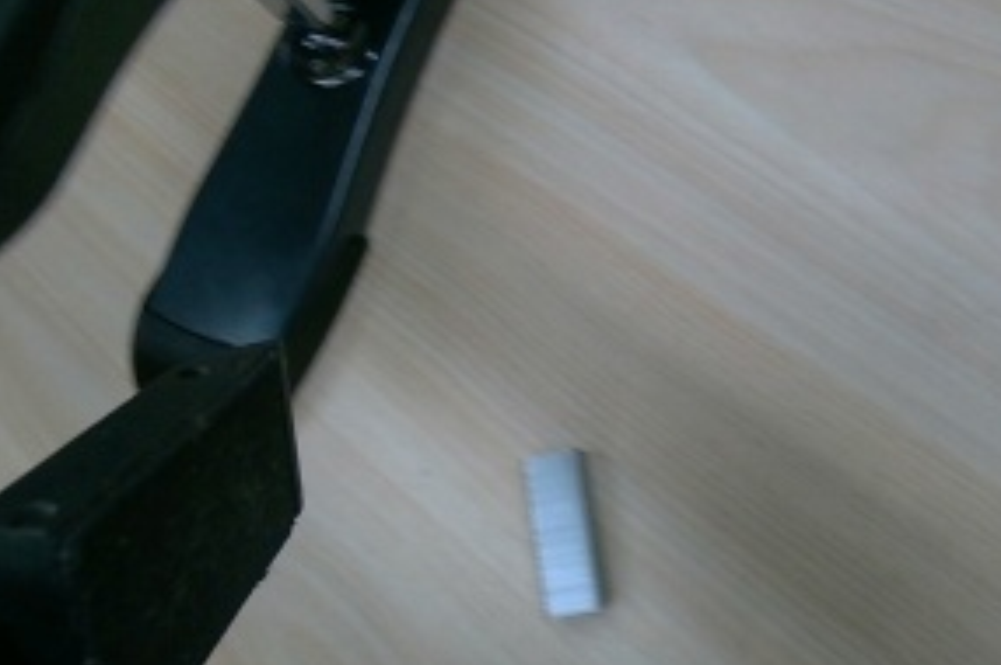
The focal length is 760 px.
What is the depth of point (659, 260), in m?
0.184
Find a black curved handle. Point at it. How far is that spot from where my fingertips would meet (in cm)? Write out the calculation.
Where the fingertips would meet: at (656, 376), depth ≈ 11.2 cm
Black curved handle: at (271, 243), depth ≈ 19.3 cm
Forward = object depth - fingertip depth = 19.3 - 11.2 = 8.1 cm
Right of the fingertips ≈ -9.2 cm
Down from the fingertips ≈ -2.8 cm
Total distance = sqrt(forward^2 + right^2 + down^2) = sqrt(8.1^2 + (-9.2)^2 + (-2.8)^2) = 12.6 cm
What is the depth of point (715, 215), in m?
0.183
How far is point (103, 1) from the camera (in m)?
0.115
